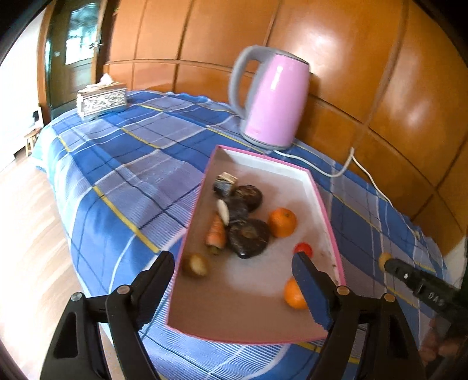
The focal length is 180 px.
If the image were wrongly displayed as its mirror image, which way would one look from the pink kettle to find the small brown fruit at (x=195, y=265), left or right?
right

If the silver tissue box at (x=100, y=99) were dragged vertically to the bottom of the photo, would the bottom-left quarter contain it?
yes

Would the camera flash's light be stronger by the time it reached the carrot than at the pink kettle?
yes

